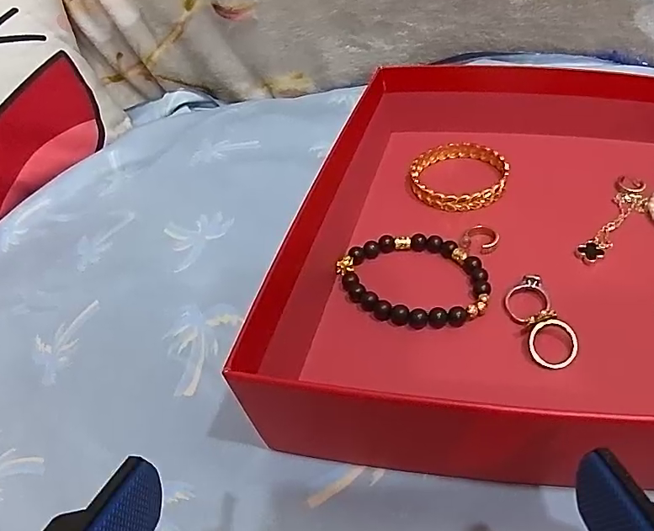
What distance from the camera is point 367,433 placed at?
0.151 metres

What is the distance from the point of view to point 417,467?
0.158 meters

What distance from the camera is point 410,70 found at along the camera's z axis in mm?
307

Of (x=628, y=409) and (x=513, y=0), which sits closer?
(x=628, y=409)

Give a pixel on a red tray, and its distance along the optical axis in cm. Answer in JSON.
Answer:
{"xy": [574, 444], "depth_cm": 12.6}

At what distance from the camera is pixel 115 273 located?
0.289 m

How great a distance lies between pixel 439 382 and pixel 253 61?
368 millimetres

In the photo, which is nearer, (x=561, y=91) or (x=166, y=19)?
(x=561, y=91)

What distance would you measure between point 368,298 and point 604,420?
0.400 feet

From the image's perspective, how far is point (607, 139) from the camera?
291mm

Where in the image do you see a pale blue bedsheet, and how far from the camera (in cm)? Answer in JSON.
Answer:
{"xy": [45, 348], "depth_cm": 24.9}

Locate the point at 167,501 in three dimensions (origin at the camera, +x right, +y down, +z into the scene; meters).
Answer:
(-0.060, 0.085, 0.169)

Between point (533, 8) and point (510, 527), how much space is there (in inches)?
14.93

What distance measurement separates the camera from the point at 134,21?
44.1cm

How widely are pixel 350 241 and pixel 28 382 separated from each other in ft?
0.602

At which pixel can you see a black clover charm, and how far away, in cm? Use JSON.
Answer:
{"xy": [598, 252], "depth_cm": 22.0}

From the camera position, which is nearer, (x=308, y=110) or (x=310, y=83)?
(x=308, y=110)

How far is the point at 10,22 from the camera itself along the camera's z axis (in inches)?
13.75

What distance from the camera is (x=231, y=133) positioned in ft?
1.239

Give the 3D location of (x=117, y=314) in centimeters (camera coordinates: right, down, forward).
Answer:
(-11.3, 2.5, 26.1)
